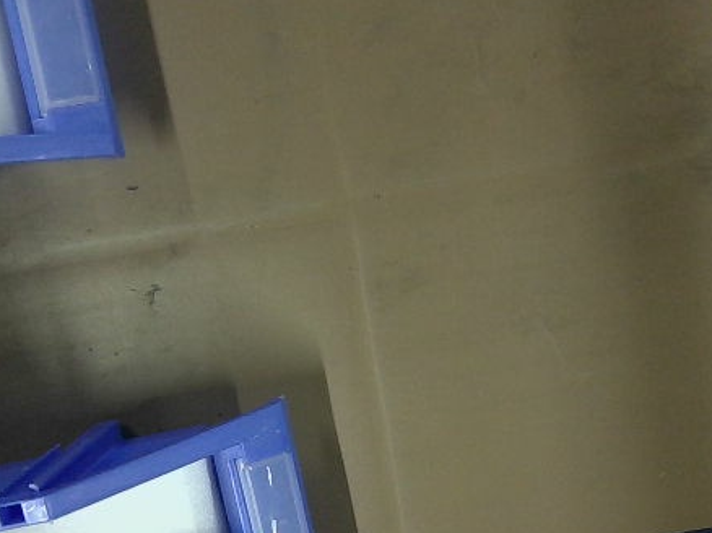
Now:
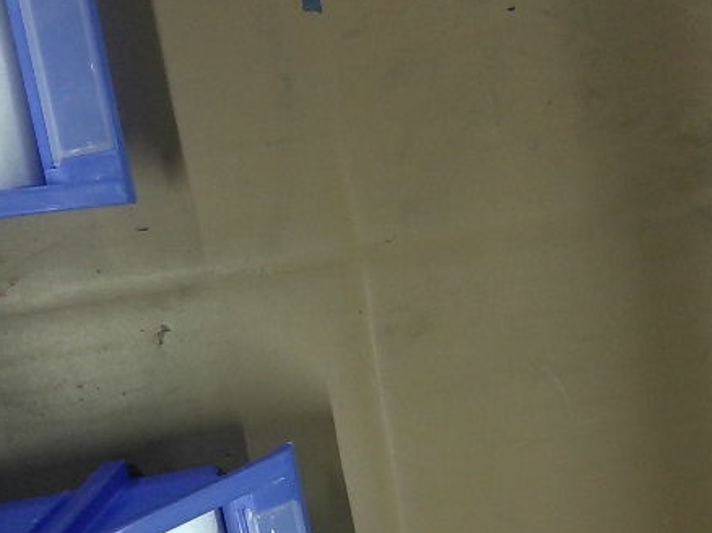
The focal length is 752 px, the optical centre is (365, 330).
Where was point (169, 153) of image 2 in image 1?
[158, 113]
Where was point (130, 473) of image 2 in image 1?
[123, 434]
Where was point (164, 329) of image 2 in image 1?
[155, 288]
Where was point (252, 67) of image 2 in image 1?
[239, 23]
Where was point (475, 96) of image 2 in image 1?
[461, 49]
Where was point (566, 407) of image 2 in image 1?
[558, 361]
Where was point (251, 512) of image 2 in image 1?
[242, 463]
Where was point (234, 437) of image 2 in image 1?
[227, 398]
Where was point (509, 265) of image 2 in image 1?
[498, 219]
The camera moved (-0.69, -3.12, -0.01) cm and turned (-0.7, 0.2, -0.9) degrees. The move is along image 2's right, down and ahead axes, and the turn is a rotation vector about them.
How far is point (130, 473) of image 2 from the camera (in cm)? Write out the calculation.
Match in image 1: (123, 434)
Lens distortion: small
With the camera's turn undone = (123, 434) rotated by (0.7, -0.2, 0.9) degrees = (119, 421)
Parallax in y = 421 - 473 = -52 px
Pixels from centre = 421 - 330 = 91 px
Depth = (focal length * move down - pixels from centre * move ahead) / parallax = (752 * (-3.12) - 91 * (-0.01)) / (-52) = (-2346.24 - (-0.91)) / (-52) = -2345.33 / (-52) = 45.1 cm
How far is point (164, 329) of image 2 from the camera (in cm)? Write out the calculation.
Match in image 1: (155, 288)
Lens distortion: small
With the camera's turn undone = (155, 288) rotated by (0.7, -0.2, 0.9) degrees = (153, 275)
Parallax in y = 275 - 329 = -54 px
Pixels from centre = 275 - 330 = -55 px
Depth = (focal length * move down - pixels from centre * move ahead) / parallax = (752 * (-3.12) - (-55) * (-0.01)) / (-54) = (-2346.24 - 0.55) / (-54) = -2346.79 / (-54) = 43.5 cm
